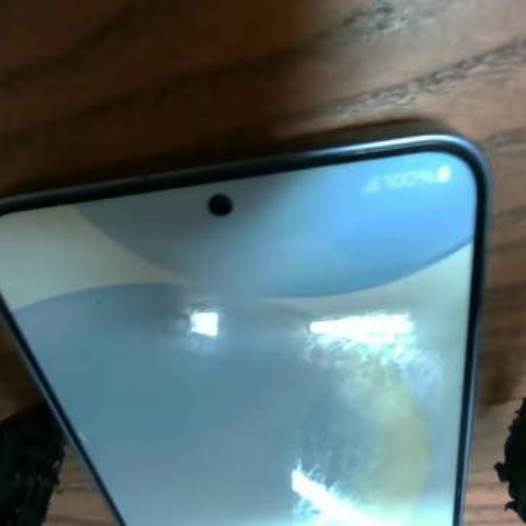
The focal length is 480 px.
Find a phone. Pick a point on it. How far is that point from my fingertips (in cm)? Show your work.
Where the fingertips would meet: at (287, 432), depth ≈ 9.5 cm
Phone: at (237, 300), depth ≈ 7.3 cm
Forward = object depth − fingertip depth = 7.3 − 9.5 = -2.2 cm
Right of the fingertips ≈ -0.7 cm
Down from the fingertips ≈ -2.8 cm
Straight-line distance = √(forward² + right² + down²) = √((-2.2)² + (-0.7)² + (-2.8)²) = 3.6 cm
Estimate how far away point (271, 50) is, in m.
0.063
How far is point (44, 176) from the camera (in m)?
0.070
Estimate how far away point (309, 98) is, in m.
0.067
